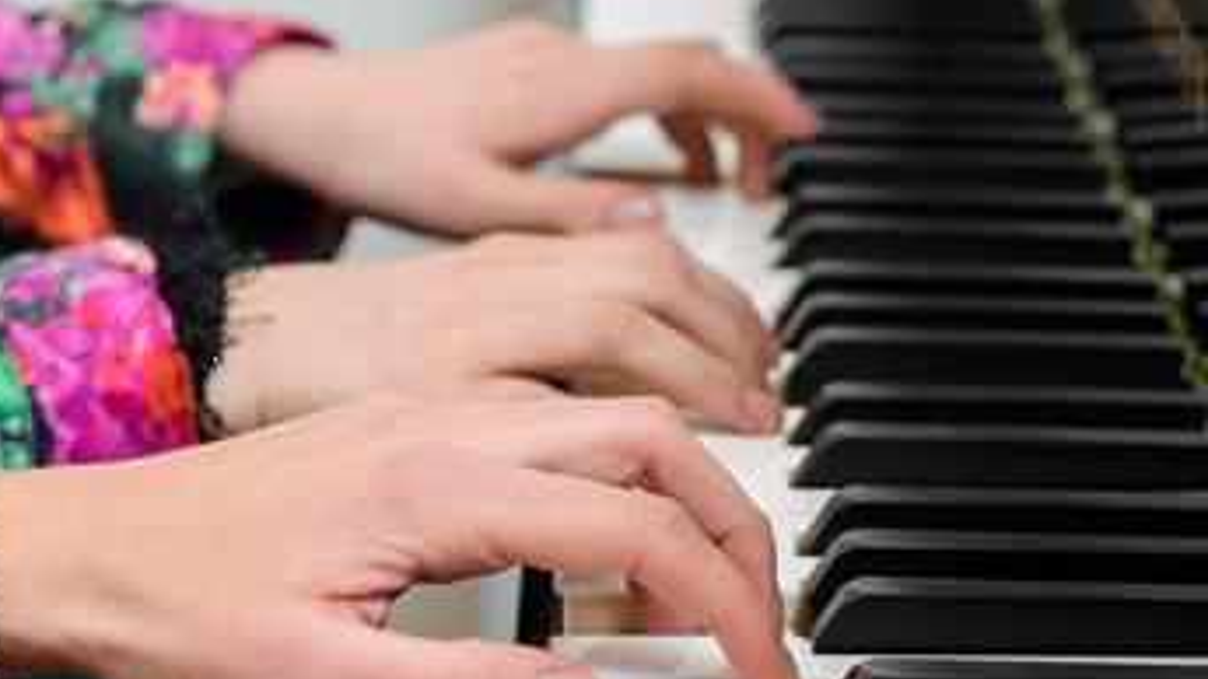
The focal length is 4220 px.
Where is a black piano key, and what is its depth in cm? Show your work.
Location: (978, 358)
Edge pixels: (796, 358), (1181, 362)
Apparent size = sqrt((1181 - 796)^2 + (362 - 358)^2) = 385 px
Physical size: about 8.0 cm
Depth = focal length * physical size / apparent size = 4220 * 8.0 / 385 = 87.7 cm
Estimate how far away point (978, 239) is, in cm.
94.5
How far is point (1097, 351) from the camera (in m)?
0.87
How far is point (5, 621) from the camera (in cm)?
74.9
